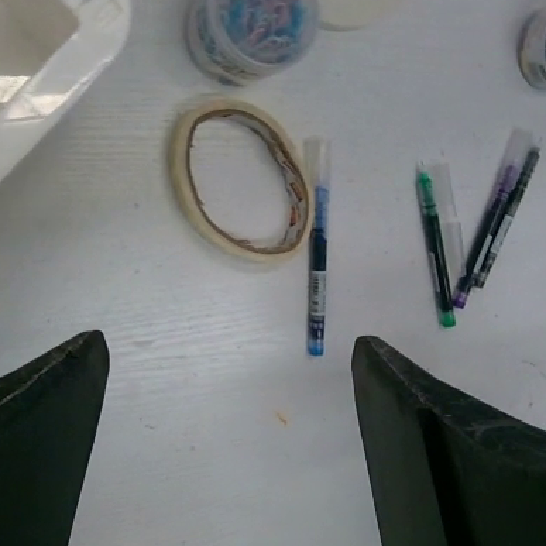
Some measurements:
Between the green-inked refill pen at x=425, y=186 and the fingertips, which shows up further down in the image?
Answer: The fingertips.
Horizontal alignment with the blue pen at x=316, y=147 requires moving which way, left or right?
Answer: Right.
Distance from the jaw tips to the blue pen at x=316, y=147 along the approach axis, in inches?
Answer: 8.3 inches.
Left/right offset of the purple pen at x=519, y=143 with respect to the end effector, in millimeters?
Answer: Right 209 millimeters.
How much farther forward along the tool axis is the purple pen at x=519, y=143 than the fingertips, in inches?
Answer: 10.4 inches.
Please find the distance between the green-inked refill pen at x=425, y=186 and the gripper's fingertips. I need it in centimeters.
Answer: 28.3 centimeters.
